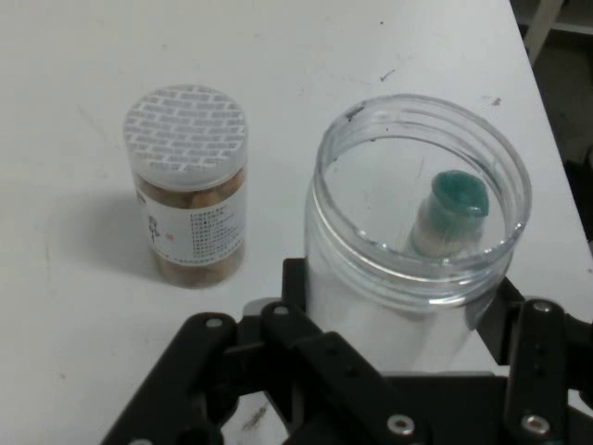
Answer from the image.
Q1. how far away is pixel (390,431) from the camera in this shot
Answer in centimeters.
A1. 9 centimeters, roughly.

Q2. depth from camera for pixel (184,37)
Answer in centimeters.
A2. 51 centimeters from the camera.

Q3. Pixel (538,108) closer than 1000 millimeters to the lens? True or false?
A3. true

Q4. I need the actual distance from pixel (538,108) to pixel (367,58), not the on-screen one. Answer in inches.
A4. It's about 6 inches.

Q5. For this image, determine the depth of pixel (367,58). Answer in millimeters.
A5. That's 523 millimeters.

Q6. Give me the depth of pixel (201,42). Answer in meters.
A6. It's roughly 0.51 meters from the lens.

